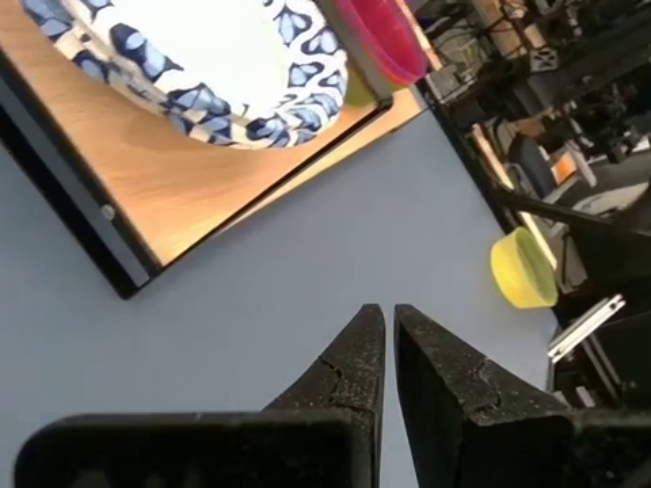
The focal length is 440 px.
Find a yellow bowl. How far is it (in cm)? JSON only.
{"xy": [521, 269], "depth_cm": 61.0}
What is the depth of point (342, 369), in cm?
7.1
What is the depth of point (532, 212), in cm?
70.6
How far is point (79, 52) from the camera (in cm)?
16.7
